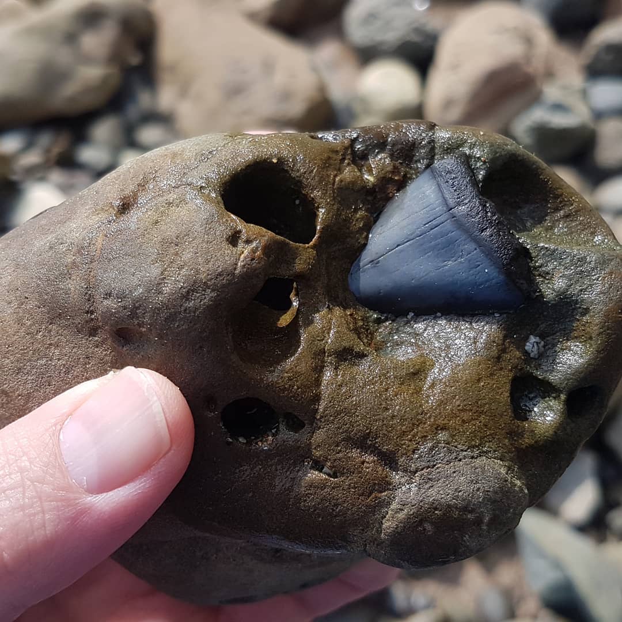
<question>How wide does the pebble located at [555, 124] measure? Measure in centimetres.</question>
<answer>2.7cm</answer>
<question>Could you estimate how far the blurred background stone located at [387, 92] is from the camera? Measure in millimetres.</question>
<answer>350mm</answer>
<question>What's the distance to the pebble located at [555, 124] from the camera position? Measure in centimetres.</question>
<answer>32.0cm</answer>
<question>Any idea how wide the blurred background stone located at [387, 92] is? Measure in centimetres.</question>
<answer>3.1cm</answer>
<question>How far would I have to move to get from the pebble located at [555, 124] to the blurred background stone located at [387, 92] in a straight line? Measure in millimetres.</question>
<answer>65mm</answer>
